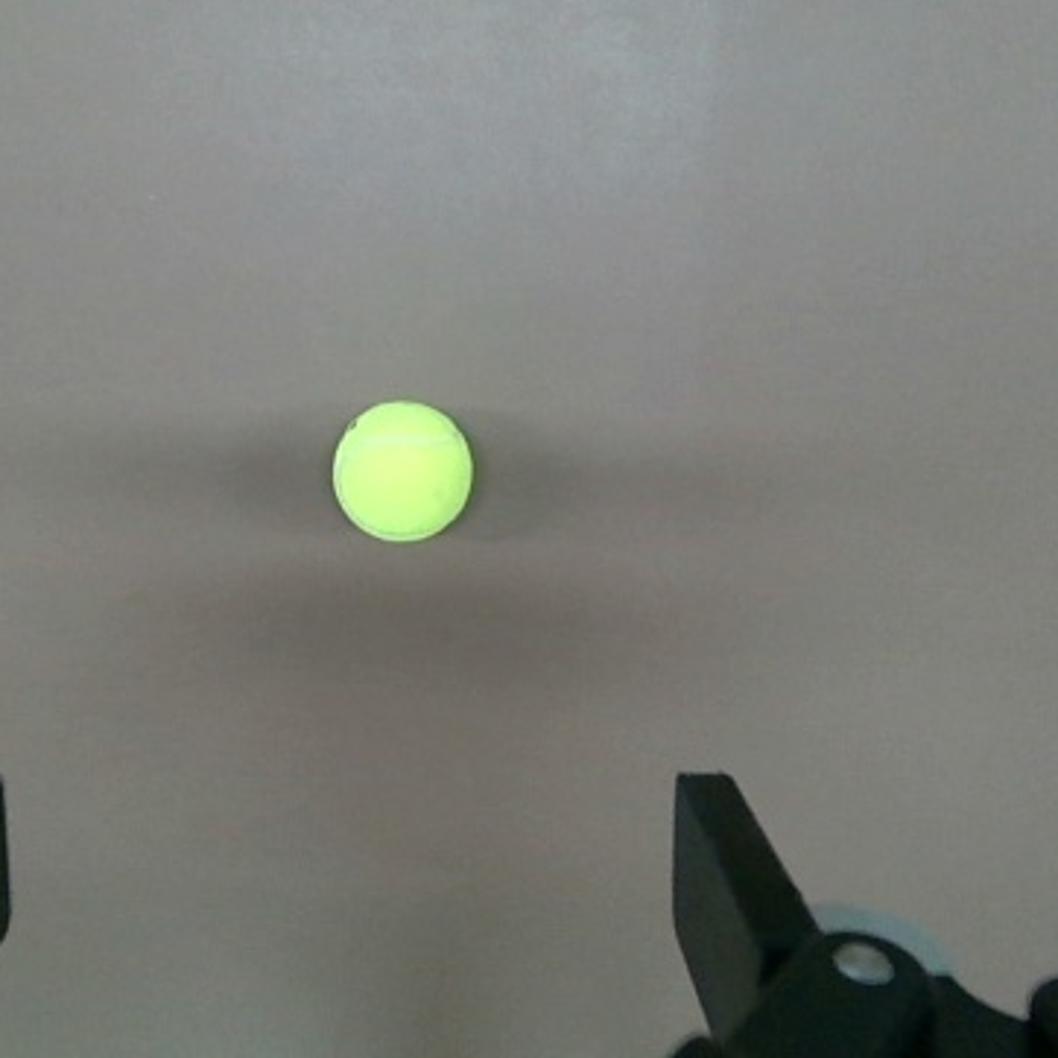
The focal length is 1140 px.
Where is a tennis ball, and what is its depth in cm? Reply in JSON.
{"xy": [401, 457], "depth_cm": 44.6}
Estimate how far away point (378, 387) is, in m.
0.561
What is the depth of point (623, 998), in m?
0.608
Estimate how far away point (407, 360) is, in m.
0.559
